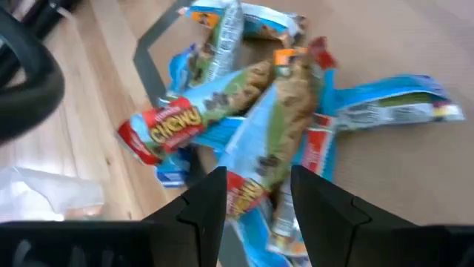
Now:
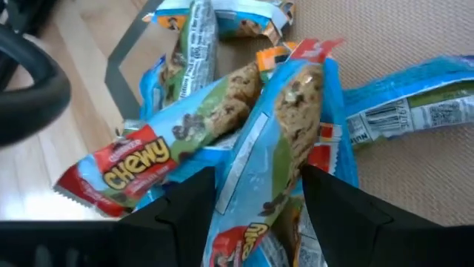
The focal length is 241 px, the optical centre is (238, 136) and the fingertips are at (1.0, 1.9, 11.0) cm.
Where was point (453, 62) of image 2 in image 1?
[412, 79]
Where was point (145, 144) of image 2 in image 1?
[183, 111]
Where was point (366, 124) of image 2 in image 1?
[348, 116]
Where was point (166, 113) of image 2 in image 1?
[198, 89]
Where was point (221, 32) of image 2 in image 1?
[245, 32]
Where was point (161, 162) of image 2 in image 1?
[194, 125]
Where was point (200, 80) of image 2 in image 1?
[225, 67]
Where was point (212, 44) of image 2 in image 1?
[239, 41]
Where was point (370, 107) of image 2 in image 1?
[352, 104]
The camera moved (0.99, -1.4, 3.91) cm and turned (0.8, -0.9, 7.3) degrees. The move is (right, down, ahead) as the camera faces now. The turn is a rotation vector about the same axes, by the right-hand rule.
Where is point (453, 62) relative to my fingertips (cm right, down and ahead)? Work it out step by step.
Match in image 1: (412, 79)
Lens distortion: small
With the camera's turn undone = (412, 79) rotated by (-0.8, 0.9, -7.3) degrees = (409, 60)
Shift in x = 409 - 453 = -44 px
Pixels from centre = 409 - 238 = 171 px
Depth = (focal length × move right - pixels from centre × move ahead) / shift = (241 × 0.99 - 171 × 3.91) / (-44) = (238.59 - 668.61) / (-44) = -430.02 / (-44) = 9.8 cm
Right of the camera = (x - centre x) × depth / focal length = (453 - 238) × 9.8 / 241 = 8.7 cm
Down from the camera = (y - centre y) × depth / focal length = (62 - 136) × 9.8 / 241 = -3.0 cm
Offset = (right, down, depth) - fingertips = (8.7, -3.0, 9.8) - (1.0, 1.9, 11.0) = (7.7, -4.9, -1.2) cm
Would closing now pinch that exact spot? no
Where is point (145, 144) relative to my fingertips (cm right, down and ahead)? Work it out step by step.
Match in image 1: (183, 111)
Lens distortion: small
With the camera's turn undone = (183, 111) rotated by (-0.8, 0.9, -7.3) degrees = (185, 121)
Shift in x = 185 - 145 = 40 px
Pixels from centre = 185 - 238 = -53 px
Depth = (focal length × move right - pixels from centre × move ahead) / shift = (241 × 0.99 - (-53) × 3.91) / 40 = (238.59 - (-207.23)) / 40 = 445.82 / 40 = 11.1 cm
Right of the camera = (x - centre x) × depth / focal length = (145 - 238) × 11.1 / 241 = -4.3 cm
Down from the camera = (y - centre y) × depth / focal length = (144 - 136) × 11.1 / 241 = 0.4 cm
Offset = (right, down, depth) - fingertips = (-4.3, 0.4, 11.1) - (1.0, 1.9, 11.0) = (-5.3, -1.5, 0.1) cm
Would closing now pinch that exact spot? no
